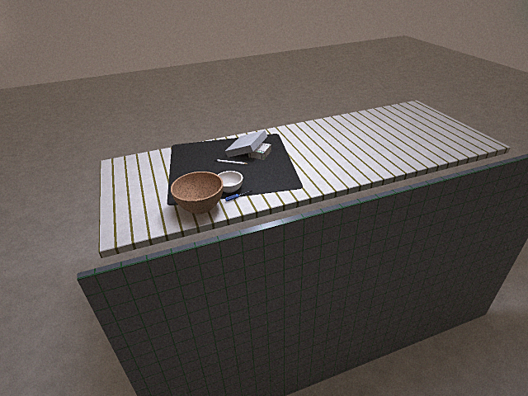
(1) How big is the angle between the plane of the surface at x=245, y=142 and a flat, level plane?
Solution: ~22 deg
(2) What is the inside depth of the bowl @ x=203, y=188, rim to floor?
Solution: ~8 cm
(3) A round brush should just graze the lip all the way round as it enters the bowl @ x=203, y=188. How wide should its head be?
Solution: ~15 cm
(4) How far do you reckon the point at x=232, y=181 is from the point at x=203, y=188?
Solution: ~12 cm
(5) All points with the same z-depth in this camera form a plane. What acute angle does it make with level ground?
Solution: ~54 deg
